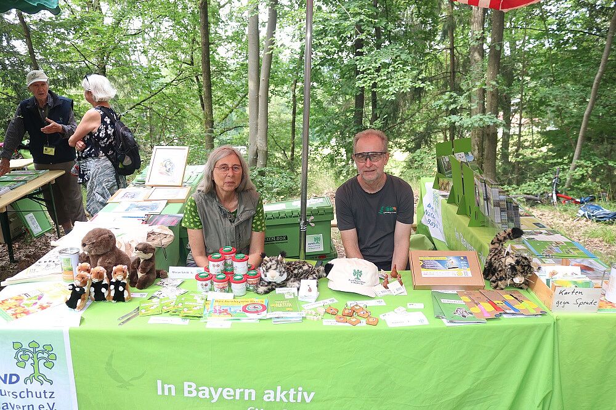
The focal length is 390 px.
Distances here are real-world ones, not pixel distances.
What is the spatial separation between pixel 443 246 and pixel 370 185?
119cm

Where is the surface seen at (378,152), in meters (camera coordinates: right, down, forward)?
(0.42, -0.32, 2.37)

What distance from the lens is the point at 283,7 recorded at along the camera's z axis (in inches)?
302

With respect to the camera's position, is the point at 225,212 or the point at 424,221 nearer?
the point at 225,212

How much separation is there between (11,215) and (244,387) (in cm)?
433

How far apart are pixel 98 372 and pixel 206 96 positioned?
704cm

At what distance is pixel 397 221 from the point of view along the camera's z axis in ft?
8.37

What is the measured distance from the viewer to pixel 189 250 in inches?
112

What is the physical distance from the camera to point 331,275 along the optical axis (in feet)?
6.13

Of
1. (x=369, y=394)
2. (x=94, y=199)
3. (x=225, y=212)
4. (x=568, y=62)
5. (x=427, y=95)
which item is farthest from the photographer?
(x=427, y=95)

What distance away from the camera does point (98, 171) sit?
3350mm

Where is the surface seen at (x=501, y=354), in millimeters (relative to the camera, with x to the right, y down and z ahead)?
(773, 600, 1572)

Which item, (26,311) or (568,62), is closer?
(26,311)

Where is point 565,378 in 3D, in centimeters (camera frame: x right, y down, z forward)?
(105, 71, 160)

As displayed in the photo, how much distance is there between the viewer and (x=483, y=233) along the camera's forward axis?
97.0 inches

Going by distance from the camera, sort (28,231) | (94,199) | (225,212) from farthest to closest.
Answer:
(28,231)
(94,199)
(225,212)

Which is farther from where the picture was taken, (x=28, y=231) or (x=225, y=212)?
(x=28, y=231)

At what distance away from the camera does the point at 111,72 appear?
8.38m

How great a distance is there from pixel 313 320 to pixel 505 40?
28.5 ft

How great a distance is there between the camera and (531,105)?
8.38 metres

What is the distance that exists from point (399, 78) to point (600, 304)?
6434 millimetres

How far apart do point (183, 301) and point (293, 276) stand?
0.50 m

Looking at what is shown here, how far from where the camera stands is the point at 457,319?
5.12ft
